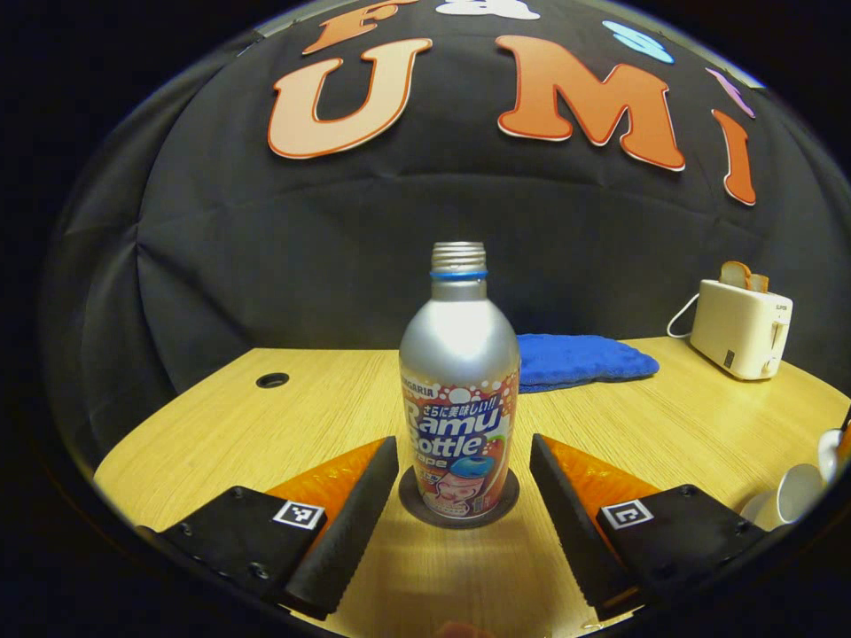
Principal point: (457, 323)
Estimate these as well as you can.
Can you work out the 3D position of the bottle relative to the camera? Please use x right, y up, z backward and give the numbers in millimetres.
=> (0, -14, -108)
